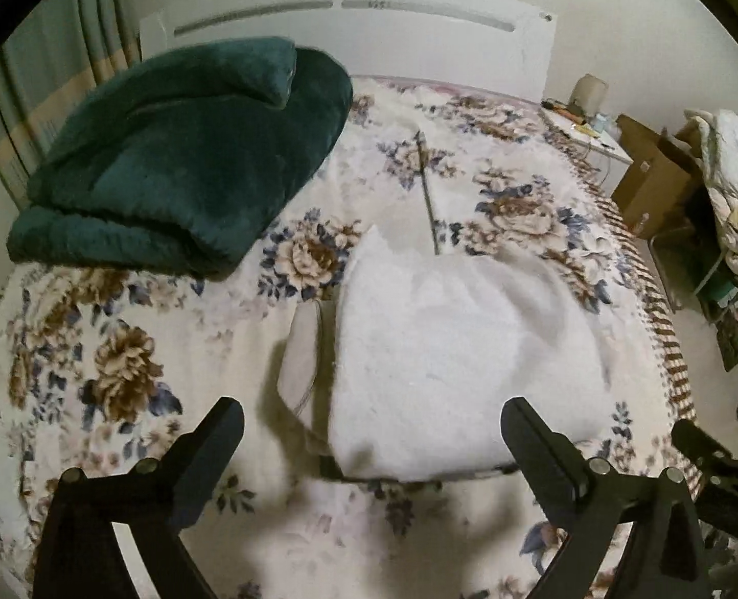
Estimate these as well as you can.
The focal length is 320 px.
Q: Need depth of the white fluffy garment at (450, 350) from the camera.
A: 22.9 centimeters
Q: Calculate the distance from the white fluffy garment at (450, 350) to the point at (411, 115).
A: 77.9 centimeters
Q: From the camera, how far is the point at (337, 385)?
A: 20.5 centimeters
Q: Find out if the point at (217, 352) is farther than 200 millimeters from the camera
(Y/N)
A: Y
